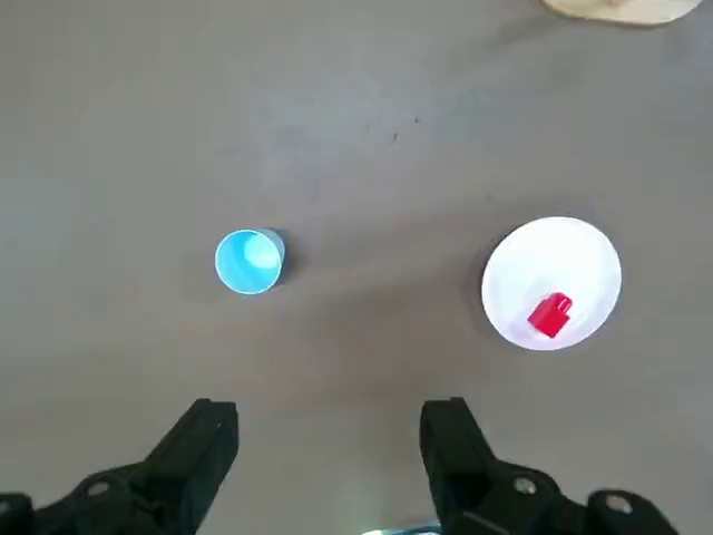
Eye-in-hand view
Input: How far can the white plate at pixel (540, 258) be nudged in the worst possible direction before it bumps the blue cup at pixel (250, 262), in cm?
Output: 25.8
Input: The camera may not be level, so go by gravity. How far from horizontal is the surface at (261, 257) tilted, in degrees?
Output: 3
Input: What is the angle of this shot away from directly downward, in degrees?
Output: 13
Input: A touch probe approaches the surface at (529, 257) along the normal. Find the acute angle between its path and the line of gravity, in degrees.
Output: 1
